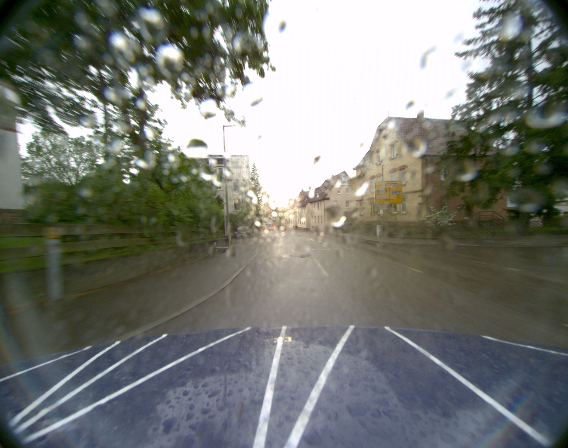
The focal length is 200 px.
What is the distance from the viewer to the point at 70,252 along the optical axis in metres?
4.47

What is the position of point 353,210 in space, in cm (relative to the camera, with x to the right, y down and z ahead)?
(1453, -331, 4226)

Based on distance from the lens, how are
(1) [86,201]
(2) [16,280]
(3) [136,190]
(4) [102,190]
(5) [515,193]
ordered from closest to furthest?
1. (2) [16,280]
2. (1) [86,201]
3. (4) [102,190]
4. (3) [136,190]
5. (5) [515,193]

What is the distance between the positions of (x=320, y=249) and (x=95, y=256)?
9835 mm

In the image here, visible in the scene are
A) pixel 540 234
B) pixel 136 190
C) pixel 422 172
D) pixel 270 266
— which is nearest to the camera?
pixel 136 190

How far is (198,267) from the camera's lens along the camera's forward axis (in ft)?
25.1

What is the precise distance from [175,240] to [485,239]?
54.8ft

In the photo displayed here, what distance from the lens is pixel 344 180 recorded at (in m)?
42.2

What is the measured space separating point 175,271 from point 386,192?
17.5 meters

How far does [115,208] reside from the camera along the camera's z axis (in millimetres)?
6119

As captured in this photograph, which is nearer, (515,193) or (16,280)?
(16,280)

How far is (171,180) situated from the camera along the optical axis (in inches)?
400

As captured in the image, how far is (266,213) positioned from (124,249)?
3133 centimetres

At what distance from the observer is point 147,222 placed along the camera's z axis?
6.42m

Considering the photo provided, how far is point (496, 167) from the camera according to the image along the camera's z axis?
12.1 meters

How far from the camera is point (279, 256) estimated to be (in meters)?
10.2

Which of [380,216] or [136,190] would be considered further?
[380,216]

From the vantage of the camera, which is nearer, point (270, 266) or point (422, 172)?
point (270, 266)

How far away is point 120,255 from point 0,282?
7.31ft

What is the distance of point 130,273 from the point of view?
17.5 feet

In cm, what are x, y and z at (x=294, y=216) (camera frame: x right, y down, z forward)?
(341, -344, 7134)

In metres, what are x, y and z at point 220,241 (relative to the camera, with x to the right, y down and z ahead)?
(-3.96, 0.92, 12.23)

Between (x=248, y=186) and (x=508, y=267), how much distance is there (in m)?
31.6
